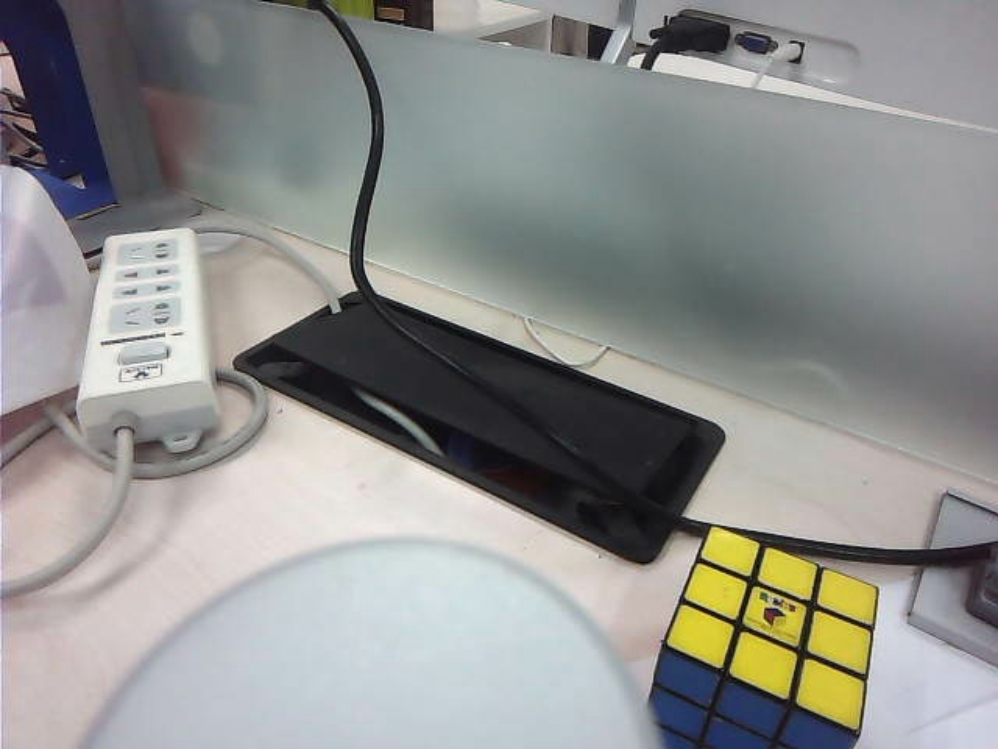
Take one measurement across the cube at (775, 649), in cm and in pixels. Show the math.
True size ≈ 5.9 cm
Edges: (666, 634), (868, 663)
Size in pixels = √((868 − 666)² + (663 − 634)²) = 204 px
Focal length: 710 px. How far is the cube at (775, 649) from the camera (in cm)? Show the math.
Distance from the camera = focal length × true size / size in pixels = 710 × 5.9 / 204 = 20.5 cm
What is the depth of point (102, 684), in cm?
25.6
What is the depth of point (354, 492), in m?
0.338
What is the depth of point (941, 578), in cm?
30.5
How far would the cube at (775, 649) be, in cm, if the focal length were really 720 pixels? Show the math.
Distance from the camera = focal length × true size / size in pixels = 720 × 5.9 / 204 = 20.8 cm
